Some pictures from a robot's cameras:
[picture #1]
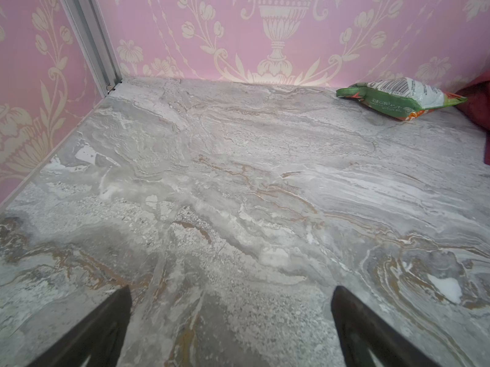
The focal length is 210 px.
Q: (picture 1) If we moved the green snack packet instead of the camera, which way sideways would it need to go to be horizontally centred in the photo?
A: left
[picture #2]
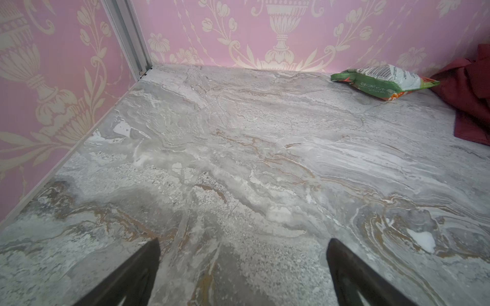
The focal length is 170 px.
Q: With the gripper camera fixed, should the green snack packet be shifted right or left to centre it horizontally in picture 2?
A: left
